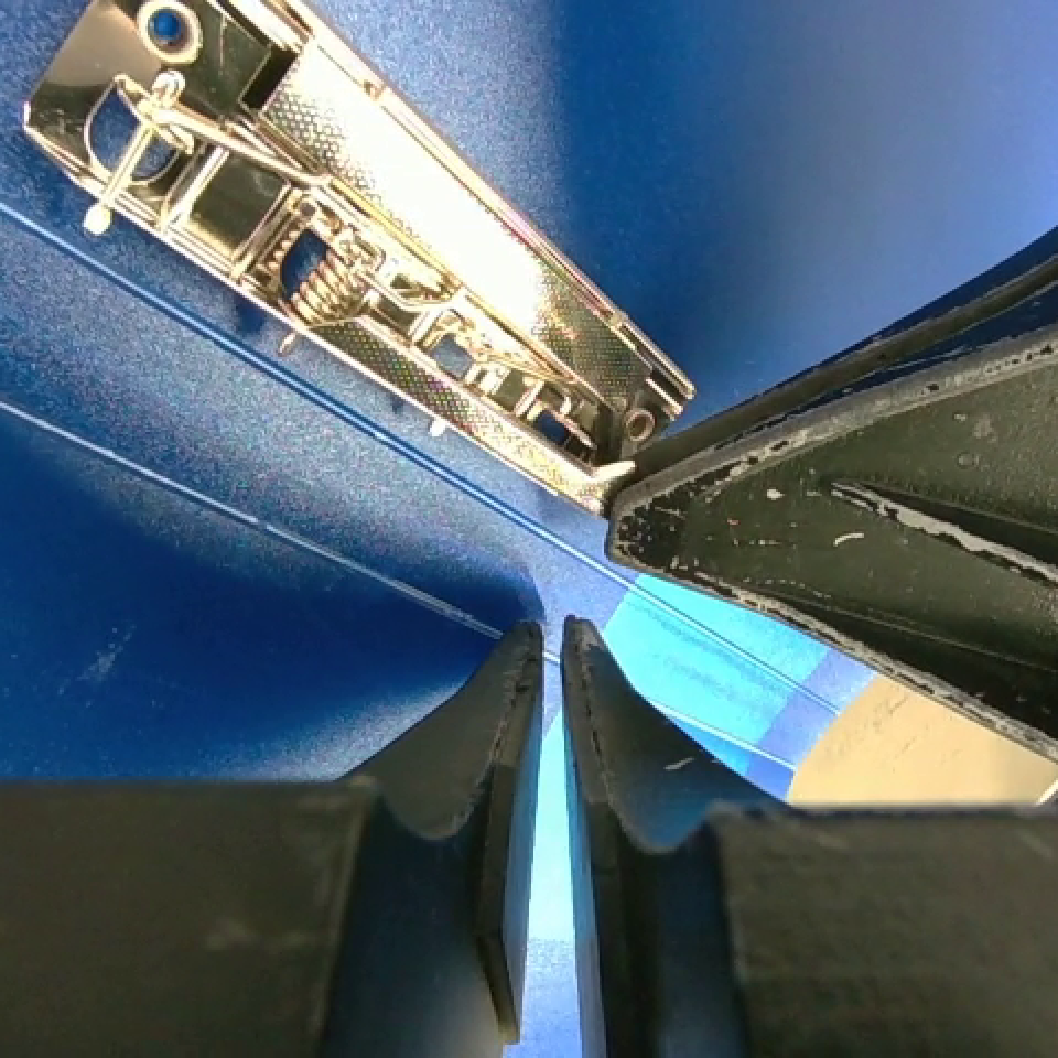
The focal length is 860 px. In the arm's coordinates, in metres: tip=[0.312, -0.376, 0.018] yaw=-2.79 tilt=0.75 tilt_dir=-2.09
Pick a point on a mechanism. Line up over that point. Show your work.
Mechanism: at (272, 159)
Going straight down, the gripper lands at: (530, 626)
Offset right in the image: about -0.039 m
Offset up in the image: about 0.076 m
Image right, in the arm's axes = (cos(yaw), sin(yaw)) = (cos(-2.79), sin(-2.79)) = (-0.939, -0.344)
Image up, in the arm's axes = (-sin(yaw), cos(yaw)) = (0.344, -0.939)
Move = offset right * image right + offset up * image up = -0.039 * (-0.939, -0.344) + 0.076 * (0.344, -0.939) = (0.063, -0.058) m
Target = tip + move = (0.312, -0.376) + (0.063, -0.058) = (0.375, -0.434) m
Length of the move = sqrt(0.063^2 + (-0.058)^2) = 0.086 m
Lined up to begin with (within 0.02 m)? 0.086 >= 0.02, so no
